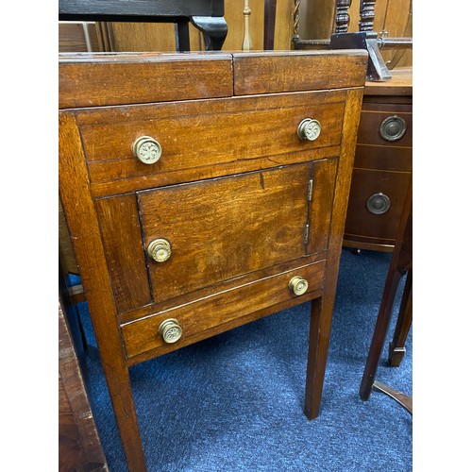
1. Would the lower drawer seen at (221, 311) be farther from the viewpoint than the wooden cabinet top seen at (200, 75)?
yes
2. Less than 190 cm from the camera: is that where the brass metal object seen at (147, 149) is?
yes
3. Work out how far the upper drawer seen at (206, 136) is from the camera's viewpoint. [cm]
85 cm
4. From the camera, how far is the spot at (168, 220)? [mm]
877 mm
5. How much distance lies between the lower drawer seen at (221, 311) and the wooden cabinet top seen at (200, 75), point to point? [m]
0.42 m
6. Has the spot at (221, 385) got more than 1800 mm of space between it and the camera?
no
